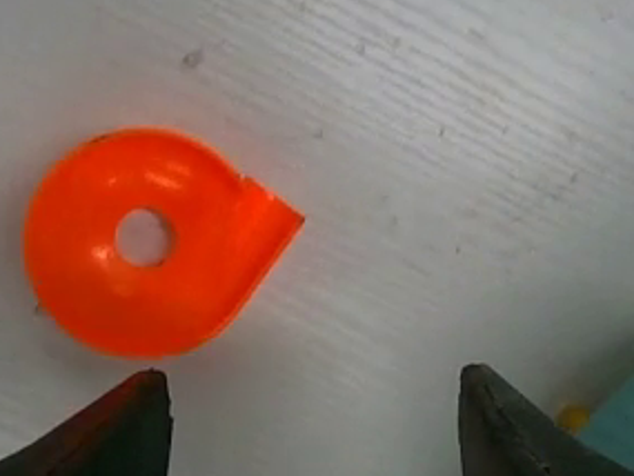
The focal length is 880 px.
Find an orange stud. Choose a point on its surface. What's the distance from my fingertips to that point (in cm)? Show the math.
Where the fingertips would meet: pixel (314, 387), depth ≈ 14.9 cm
Orange stud: pixel (141, 305), depth ≈ 18.2 cm
Forward = object depth - fingertip depth = 18.2 - 14.9 = 3.3 cm
Right of the fingertips ≈ -3.7 cm
Down from the fingertips ≈ -1.3 cm
Total distance = sqrt(forward^2 + right^2 + down^2) = sqrt(3.3^2 + (-3.7)^2 + (-1.3)^2) = 5.1 cm
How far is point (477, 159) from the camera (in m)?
0.211
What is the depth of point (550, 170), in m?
0.216
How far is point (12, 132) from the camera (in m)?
0.186
